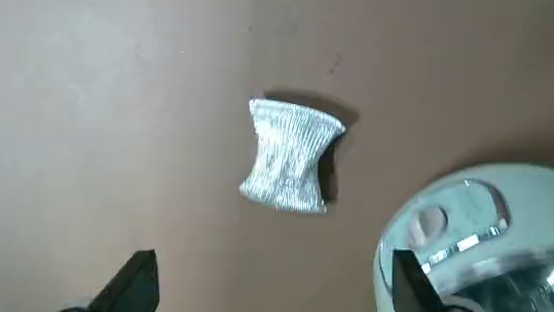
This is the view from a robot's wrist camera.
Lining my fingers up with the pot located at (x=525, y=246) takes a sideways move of 16.3 centimetres to the right.
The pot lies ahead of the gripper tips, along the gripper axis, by 11.2 centimetres.
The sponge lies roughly 24.0 centimetres from the fingertips.
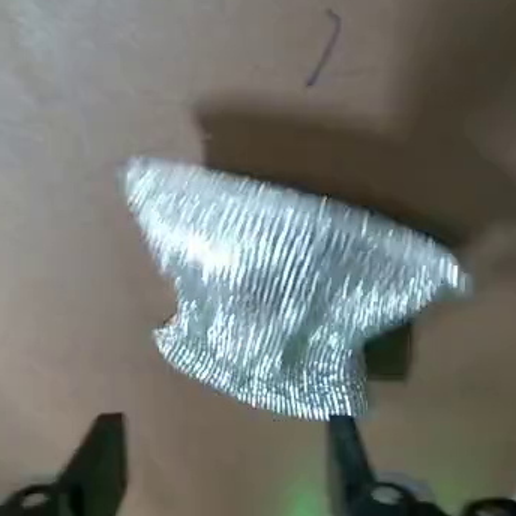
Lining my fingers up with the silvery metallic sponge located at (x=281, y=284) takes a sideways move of 1.4 centimetres to the right.
